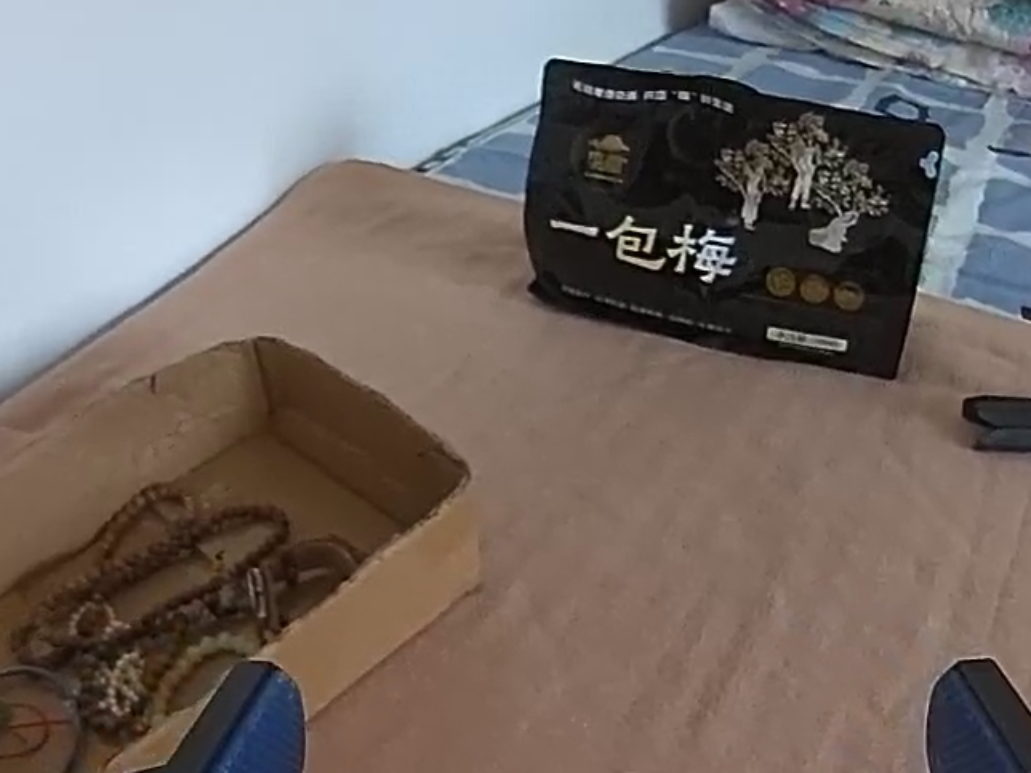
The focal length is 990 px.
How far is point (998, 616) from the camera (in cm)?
41.4
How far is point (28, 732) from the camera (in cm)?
33.6
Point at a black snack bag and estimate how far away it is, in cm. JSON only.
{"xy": [742, 218], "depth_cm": 55.3}
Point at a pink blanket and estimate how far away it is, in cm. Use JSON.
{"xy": [798, 628], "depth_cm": 40.9}
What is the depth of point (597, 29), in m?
1.084
